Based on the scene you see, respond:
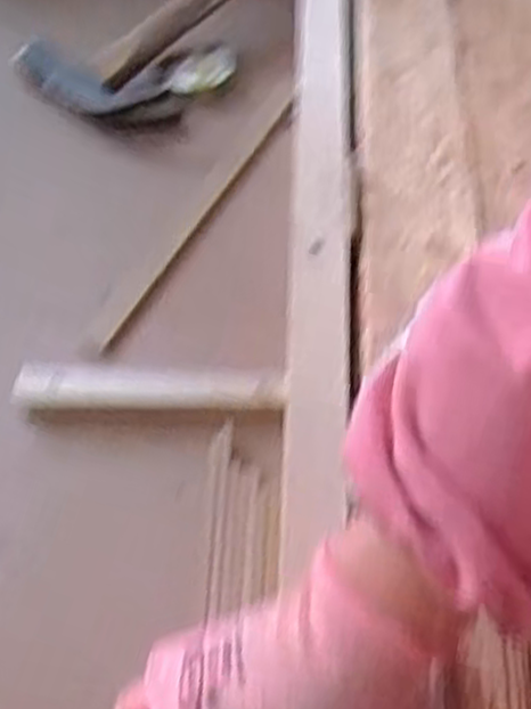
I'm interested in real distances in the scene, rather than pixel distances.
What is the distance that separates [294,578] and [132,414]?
0.164m

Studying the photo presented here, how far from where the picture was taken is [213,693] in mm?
342

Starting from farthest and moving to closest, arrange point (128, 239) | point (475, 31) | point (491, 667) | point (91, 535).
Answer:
point (475, 31)
point (128, 239)
point (91, 535)
point (491, 667)

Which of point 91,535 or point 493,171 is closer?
point 91,535

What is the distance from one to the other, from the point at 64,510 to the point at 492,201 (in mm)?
310

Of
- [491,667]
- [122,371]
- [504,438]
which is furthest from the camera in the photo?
[122,371]

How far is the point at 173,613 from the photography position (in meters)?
0.446

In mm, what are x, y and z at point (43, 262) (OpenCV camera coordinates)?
(-137, -57, 566)

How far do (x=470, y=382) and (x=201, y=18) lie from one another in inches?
17.02

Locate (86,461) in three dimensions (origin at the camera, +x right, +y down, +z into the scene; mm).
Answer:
(-94, 56, 483)

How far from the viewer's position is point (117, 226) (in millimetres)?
575

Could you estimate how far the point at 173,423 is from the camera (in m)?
0.493

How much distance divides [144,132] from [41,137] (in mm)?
68

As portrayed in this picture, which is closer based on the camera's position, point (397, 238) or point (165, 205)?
point (397, 238)

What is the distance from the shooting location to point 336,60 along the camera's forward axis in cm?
61.5

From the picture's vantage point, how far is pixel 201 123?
2.092 ft

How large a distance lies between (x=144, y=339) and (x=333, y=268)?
0.392 feet

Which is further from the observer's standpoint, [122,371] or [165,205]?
[165,205]

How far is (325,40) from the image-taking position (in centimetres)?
62.0

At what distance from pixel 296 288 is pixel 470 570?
24.0cm

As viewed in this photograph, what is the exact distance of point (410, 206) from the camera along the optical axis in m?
0.538

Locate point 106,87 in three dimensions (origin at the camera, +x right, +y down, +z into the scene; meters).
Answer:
(-0.108, -0.184, 0.622)

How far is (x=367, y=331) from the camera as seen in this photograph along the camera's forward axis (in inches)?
19.00
